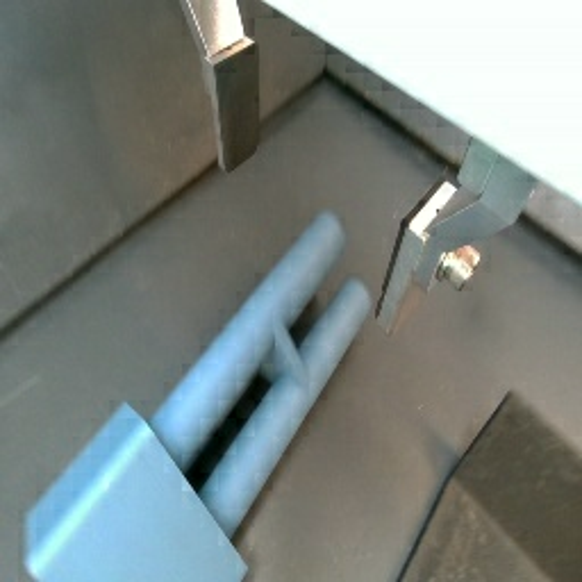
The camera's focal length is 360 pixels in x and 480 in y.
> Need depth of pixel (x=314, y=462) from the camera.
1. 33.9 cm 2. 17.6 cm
2. 17.6 cm
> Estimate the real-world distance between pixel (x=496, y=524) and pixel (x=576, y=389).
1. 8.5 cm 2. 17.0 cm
1. 8.5 cm
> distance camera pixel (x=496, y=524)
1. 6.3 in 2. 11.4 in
1. 6.3 in
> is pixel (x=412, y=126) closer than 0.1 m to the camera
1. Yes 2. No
2. No
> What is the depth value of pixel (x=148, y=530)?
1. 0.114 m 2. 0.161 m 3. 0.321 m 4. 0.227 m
1. 0.114 m
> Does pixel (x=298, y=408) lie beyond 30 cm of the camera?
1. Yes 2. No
2. No
